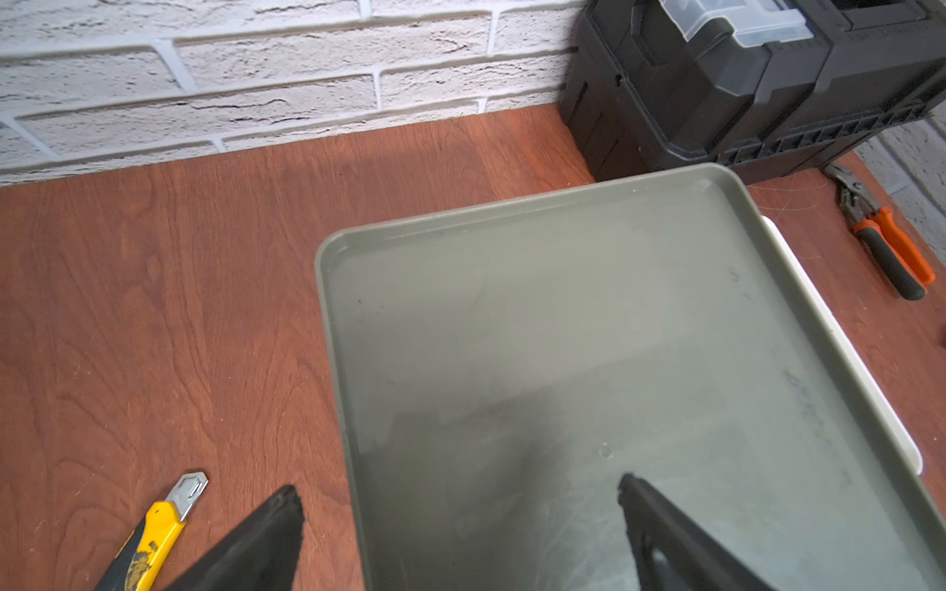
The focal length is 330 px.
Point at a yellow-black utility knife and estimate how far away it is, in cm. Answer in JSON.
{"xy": [136, 565], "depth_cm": 24.3}
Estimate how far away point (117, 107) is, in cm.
31.8
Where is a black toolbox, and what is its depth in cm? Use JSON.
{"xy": [668, 101], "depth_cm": 30.6}
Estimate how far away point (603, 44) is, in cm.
35.1
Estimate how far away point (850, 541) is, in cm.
11.9
